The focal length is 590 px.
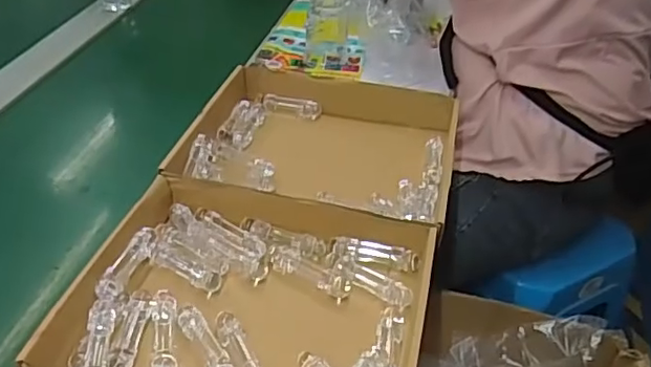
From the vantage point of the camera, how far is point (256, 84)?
860mm

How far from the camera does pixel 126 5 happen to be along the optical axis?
1.184 metres

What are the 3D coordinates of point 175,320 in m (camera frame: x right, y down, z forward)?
(-0.141, 0.128, 0.533)

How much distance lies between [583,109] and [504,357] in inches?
14.78

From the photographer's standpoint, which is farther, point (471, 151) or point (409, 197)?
point (471, 151)

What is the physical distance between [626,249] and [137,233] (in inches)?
33.83

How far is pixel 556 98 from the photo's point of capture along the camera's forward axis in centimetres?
88.1

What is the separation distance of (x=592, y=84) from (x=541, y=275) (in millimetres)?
301

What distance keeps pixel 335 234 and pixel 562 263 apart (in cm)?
50.1

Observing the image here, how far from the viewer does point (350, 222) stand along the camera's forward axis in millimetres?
630

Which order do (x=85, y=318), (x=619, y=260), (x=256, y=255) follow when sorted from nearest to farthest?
1. (x=85, y=318)
2. (x=256, y=255)
3. (x=619, y=260)

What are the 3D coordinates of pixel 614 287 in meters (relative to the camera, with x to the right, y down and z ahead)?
(0.519, 0.191, 1.088)

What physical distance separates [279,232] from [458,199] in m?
0.359

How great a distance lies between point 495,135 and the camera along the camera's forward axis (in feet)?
3.023

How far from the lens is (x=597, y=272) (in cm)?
102.3

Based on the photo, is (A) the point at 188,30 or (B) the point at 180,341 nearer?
(B) the point at 180,341

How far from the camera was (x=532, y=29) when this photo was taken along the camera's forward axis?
85.9cm

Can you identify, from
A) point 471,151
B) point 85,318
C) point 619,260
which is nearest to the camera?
point 85,318

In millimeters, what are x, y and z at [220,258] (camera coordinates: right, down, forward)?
(-111, 79, 608)

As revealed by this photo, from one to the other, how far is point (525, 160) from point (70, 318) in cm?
67.6

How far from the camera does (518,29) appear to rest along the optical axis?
2.832 ft

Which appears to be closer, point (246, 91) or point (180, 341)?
point (180, 341)

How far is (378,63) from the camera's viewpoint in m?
0.971
